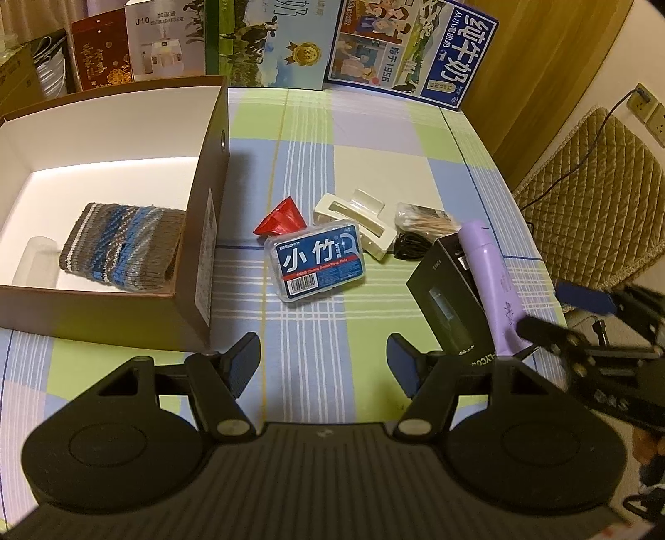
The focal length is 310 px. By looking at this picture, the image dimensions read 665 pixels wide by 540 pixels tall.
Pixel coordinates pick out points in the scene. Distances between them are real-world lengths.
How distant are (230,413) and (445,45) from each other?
61.3 cm

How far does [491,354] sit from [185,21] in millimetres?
578

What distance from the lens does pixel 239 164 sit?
367 millimetres

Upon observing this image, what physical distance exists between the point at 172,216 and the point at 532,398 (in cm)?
31.3

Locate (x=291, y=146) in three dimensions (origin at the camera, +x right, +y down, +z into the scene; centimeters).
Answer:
(-4.5, -16.0, 40.0)

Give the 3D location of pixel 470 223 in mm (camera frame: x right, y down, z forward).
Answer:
(119, -33, 232)

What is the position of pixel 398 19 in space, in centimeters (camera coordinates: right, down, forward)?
(12.5, -41.5, 39.3)

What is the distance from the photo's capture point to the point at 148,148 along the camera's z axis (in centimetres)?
32.8

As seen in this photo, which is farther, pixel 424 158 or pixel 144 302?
pixel 424 158

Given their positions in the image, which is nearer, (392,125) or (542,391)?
(542,391)

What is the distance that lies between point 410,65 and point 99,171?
21.35 inches

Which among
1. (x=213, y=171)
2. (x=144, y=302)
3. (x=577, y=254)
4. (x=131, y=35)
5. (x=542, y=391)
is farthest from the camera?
(x=577, y=254)

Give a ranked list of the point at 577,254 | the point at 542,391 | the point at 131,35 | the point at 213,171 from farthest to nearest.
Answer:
the point at 577,254, the point at 131,35, the point at 213,171, the point at 542,391

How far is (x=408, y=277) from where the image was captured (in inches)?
12.80

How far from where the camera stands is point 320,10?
0.353 metres

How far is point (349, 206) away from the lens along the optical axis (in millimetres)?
323

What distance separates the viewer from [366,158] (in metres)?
0.412

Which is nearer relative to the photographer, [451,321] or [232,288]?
[451,321]

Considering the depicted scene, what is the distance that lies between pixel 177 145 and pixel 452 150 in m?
0.422

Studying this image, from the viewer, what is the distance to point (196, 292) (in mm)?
201

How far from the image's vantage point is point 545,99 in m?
0.608

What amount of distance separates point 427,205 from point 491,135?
56.8 centimetres

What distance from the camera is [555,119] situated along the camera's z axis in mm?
666
